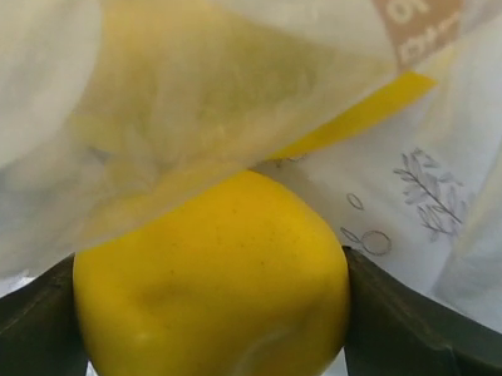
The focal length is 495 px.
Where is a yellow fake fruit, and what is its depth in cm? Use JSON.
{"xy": [212, 291], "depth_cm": 10.6}
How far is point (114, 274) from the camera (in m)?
0.110
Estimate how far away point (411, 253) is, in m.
0.149
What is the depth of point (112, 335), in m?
0.106
